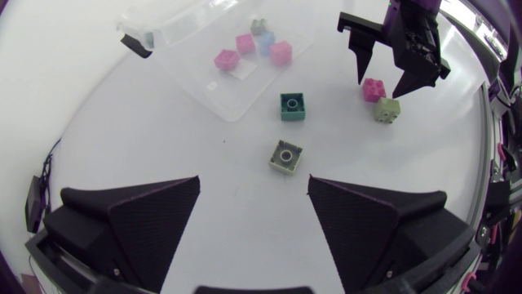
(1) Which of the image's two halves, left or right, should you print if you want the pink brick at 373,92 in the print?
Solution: Right.
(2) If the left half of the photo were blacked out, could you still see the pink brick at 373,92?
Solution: Yes.
